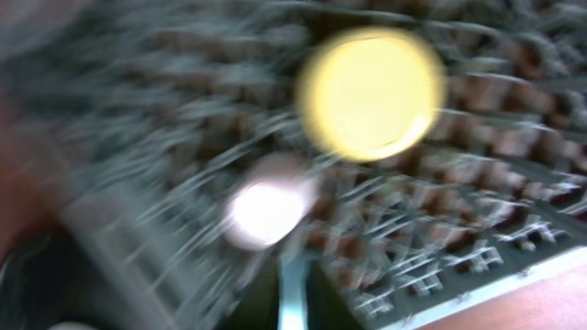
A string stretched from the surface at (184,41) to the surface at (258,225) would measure 223 millimetres.
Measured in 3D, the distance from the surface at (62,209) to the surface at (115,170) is 159 millimetres.
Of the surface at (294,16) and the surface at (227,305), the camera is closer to the surface at (294,16).
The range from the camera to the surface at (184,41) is 331 millimetres.
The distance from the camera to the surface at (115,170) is 360 millimetres.
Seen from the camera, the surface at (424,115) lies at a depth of 224 millimetres.
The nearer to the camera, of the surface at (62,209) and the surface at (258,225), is the surface at (258,225).
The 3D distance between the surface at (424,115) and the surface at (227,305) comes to 330 millimetres.
